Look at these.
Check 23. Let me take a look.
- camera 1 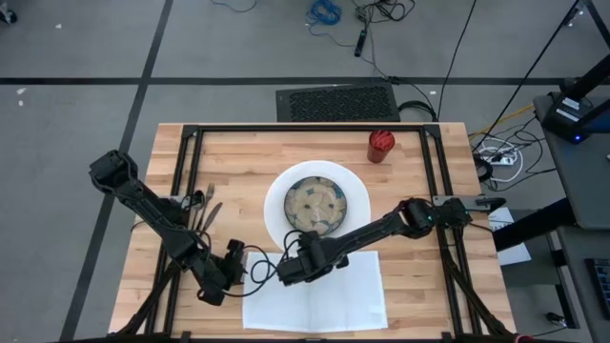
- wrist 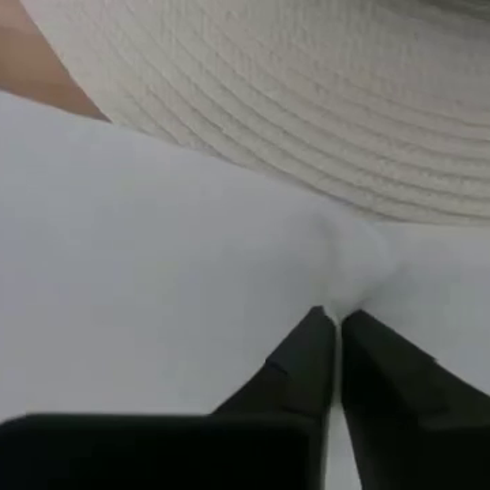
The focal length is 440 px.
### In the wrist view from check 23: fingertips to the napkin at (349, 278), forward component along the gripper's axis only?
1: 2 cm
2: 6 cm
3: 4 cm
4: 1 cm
3: 4 cm

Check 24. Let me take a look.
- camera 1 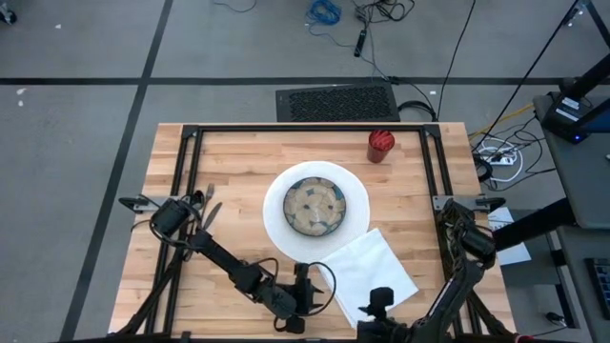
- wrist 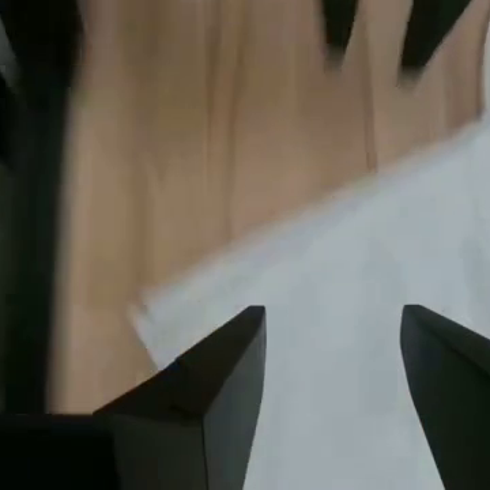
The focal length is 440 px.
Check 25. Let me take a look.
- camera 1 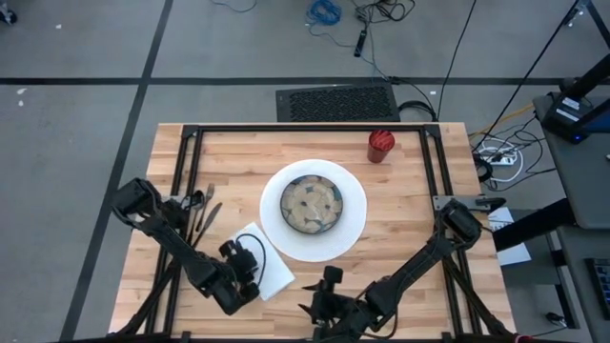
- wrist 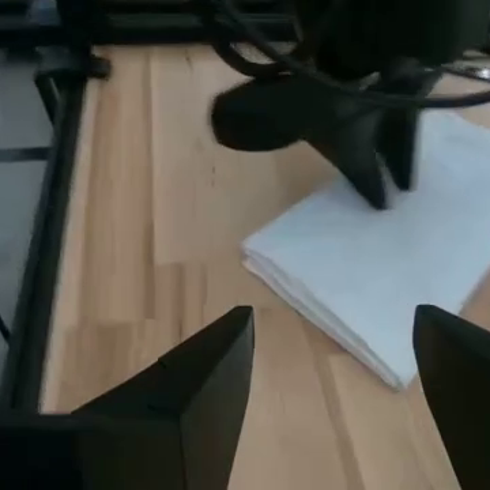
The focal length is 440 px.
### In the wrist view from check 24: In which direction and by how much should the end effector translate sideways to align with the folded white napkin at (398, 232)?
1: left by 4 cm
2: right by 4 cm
2: right by 4 cm

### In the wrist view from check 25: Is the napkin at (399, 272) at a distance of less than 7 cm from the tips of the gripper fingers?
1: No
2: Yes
1: No

